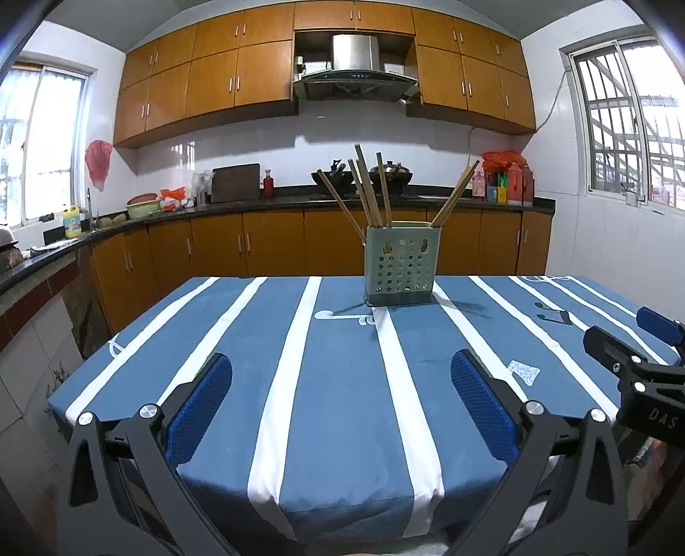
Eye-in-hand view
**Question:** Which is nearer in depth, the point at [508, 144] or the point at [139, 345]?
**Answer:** the point at [139, 345]

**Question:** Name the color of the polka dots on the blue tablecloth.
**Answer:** The blue tablecloth has white stripes rather than polka dots.

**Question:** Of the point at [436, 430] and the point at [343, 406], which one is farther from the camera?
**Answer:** the point at [343, 406]

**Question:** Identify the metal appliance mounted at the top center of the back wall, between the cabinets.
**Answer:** A range hood

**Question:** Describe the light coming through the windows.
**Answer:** Bright daylight, partly overexposed

